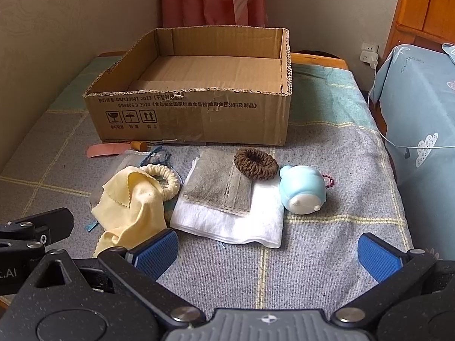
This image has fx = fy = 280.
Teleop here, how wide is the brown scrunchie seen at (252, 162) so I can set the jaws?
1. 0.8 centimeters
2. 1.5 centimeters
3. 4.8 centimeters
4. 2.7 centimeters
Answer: 3.
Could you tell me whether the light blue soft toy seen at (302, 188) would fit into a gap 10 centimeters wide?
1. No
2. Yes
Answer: 2.
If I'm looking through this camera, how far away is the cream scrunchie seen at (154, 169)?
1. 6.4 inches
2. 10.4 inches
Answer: 2.
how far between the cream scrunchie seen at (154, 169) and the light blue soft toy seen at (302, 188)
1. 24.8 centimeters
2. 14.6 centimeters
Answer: 2.
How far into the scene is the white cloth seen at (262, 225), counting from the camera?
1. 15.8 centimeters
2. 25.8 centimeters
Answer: 2.
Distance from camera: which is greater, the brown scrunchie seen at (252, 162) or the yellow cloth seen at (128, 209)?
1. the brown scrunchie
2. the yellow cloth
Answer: 1.
